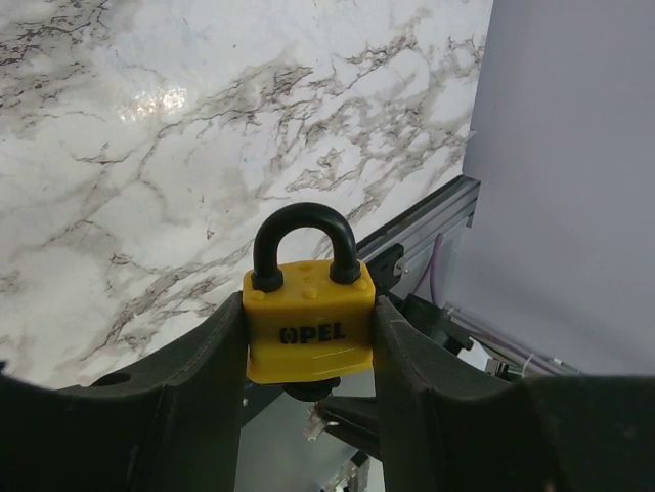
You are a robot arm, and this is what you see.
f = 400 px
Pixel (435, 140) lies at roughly 51.2 cm from the camera.
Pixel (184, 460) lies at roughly 7.5 cm from the camera.
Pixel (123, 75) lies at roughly 22.5 cm from the camera.
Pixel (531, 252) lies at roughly 65.1 cm from the camera.
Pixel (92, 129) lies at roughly 22.6 cm from the camera.
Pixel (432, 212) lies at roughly 59.1 cm from the camera.
